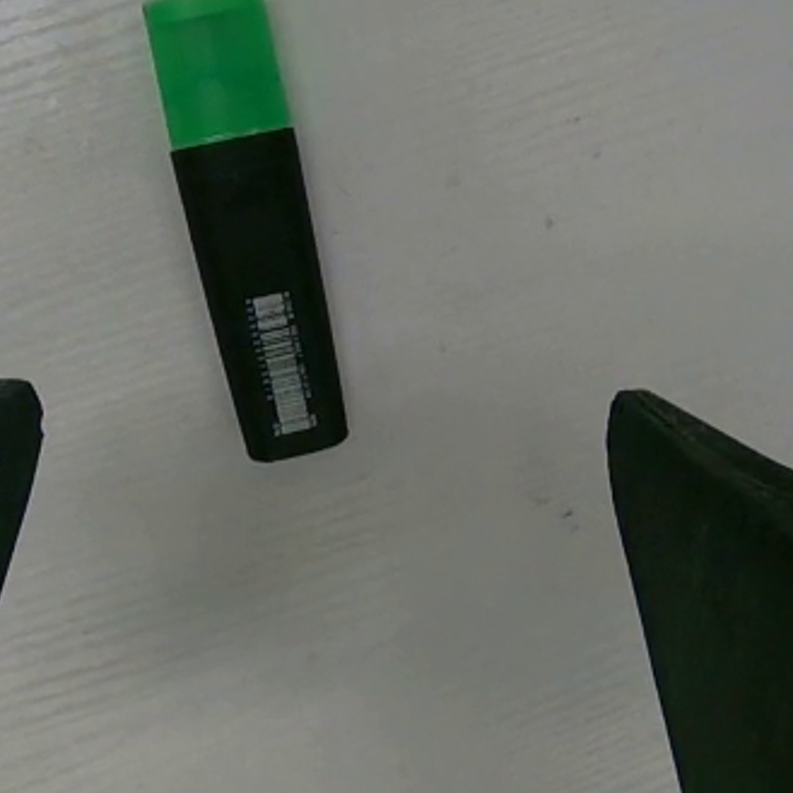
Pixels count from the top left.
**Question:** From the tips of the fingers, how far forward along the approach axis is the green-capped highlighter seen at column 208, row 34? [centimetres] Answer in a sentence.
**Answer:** In the pointing direction, the distance still to close between the jaws and the green-capped highlighter seen at column 208, row 34 is 8.6 cm.

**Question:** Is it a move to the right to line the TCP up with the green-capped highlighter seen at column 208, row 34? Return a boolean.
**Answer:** False

